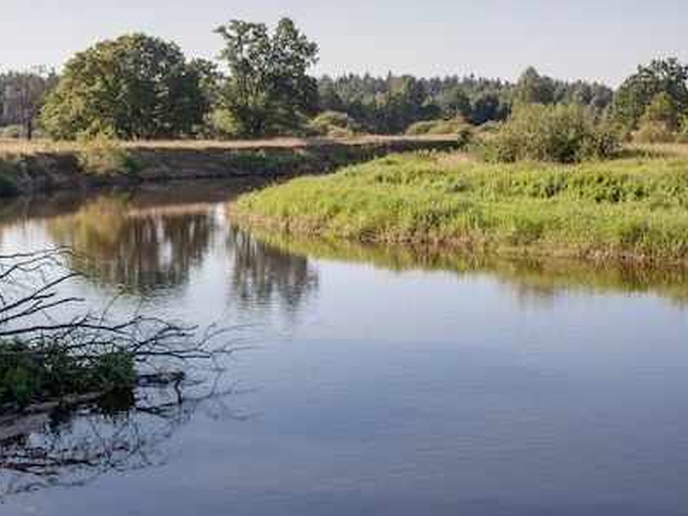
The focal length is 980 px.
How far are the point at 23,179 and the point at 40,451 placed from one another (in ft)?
137

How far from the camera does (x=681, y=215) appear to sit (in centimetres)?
2636

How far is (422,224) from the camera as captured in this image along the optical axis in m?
29.9

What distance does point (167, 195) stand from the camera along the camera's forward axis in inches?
1966

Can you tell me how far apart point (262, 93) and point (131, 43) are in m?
12.0

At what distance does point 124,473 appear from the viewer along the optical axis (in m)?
10.9

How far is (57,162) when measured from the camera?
5499 centimetres

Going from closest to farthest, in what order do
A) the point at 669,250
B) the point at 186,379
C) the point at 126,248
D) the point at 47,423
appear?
1. the point at 47,423
2. the point at 186,379
3. the point at 669,250
4. the point at 126,248

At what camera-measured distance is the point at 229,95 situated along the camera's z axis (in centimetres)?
7871

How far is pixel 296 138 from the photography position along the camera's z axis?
249 ft

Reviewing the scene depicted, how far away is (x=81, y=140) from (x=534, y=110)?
3062 centimetres

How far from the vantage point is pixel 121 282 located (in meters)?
22.5

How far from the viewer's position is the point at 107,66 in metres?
69.2

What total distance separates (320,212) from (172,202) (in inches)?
551

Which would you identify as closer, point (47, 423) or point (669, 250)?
point (47, 423)

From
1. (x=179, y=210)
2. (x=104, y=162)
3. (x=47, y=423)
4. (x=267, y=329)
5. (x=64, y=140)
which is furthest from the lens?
(x=64, y=140)

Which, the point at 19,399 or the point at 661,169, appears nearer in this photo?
the point at 19,399

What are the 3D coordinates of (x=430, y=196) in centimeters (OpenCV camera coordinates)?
(283, -199, 3231)

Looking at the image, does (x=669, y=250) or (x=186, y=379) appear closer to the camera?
(x=186, y=379)

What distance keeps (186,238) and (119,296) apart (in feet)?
37.7

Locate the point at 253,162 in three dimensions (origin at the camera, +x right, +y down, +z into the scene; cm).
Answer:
(-612, -646, 6653)

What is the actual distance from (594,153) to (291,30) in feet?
150

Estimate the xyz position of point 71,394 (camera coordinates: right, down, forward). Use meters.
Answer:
(-3.69, 1.85, 13.15)
